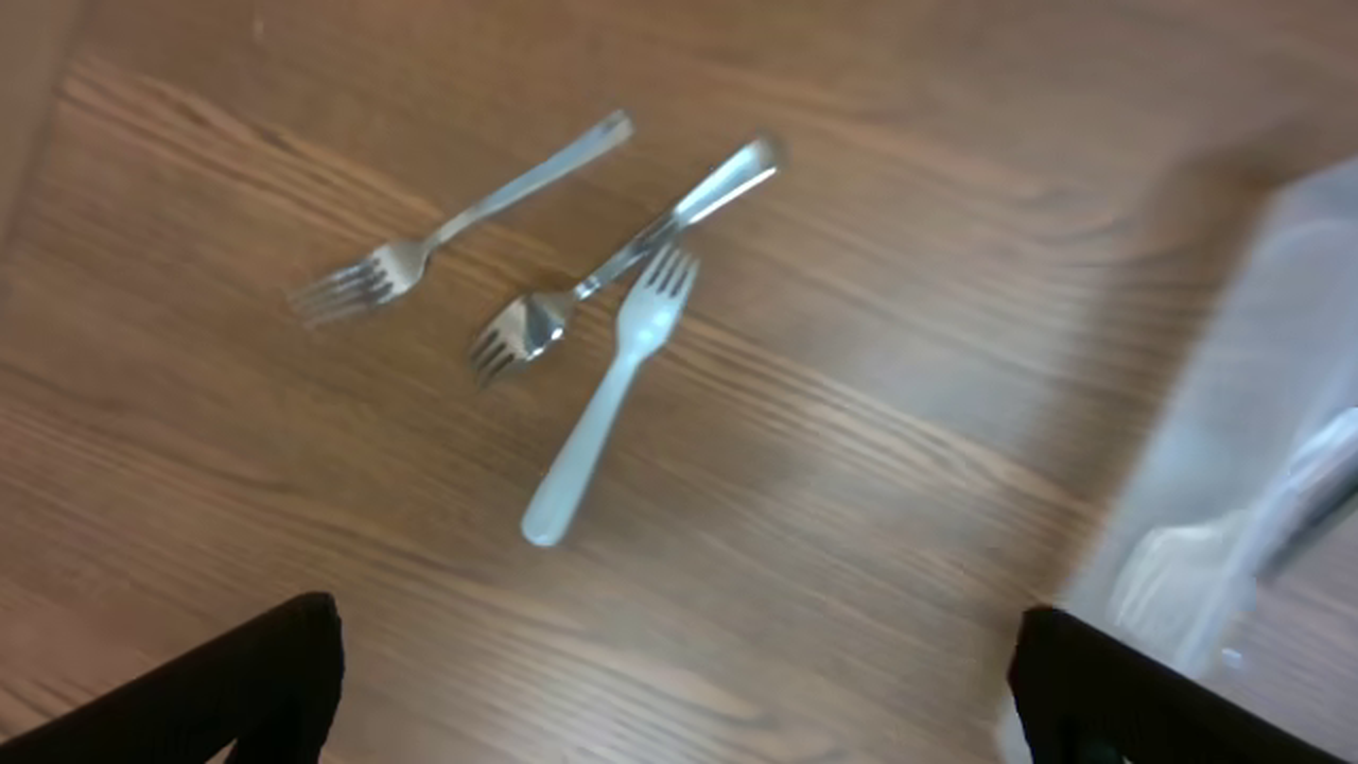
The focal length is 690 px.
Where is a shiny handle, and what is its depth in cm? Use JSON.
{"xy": [752, 162], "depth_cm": 32.5}
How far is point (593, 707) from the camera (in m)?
0.346
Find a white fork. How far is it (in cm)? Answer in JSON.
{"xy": [652, 306], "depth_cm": 33.1}
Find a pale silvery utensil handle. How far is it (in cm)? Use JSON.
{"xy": [554, 506], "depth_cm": 34.1}
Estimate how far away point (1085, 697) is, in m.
0.079
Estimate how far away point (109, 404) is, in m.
0.360
